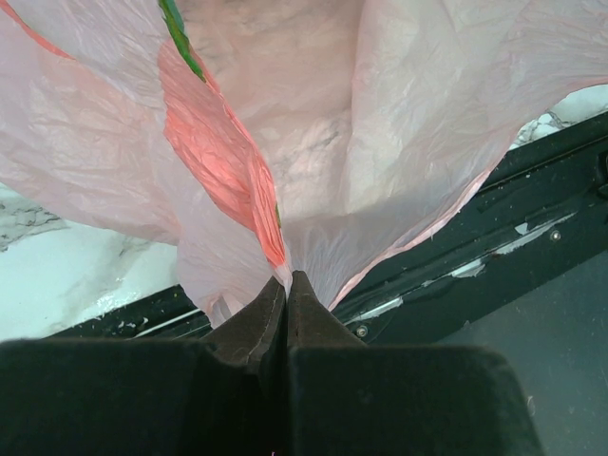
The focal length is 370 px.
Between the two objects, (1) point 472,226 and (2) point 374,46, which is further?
(1) point 472,226

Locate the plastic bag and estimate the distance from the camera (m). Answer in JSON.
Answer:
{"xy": [418, 142], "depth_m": 0.324}

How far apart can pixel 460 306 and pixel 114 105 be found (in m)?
0.357

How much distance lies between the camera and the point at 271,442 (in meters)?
0.076

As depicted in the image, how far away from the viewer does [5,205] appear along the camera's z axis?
26.0 centimetres

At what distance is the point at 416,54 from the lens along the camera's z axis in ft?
1.005

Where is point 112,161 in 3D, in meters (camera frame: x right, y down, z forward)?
(-0.141, -0.051, 0.268)

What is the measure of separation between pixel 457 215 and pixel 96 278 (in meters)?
0.325

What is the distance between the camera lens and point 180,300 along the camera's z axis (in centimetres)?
30.2

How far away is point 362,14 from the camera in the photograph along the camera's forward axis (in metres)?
0.306

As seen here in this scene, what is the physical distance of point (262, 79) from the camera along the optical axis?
295 millimetres

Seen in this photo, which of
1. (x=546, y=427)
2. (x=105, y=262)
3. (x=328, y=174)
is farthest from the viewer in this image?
(x=546, y=427)

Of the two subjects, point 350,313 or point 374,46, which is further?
point 350,313

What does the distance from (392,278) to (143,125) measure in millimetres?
250

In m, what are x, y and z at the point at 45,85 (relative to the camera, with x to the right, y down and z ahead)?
(-0.179, -0.100, 0.251)

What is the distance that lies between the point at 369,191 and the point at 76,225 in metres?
0.231

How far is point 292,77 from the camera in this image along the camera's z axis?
0.300m

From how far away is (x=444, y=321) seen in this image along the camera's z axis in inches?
14.70
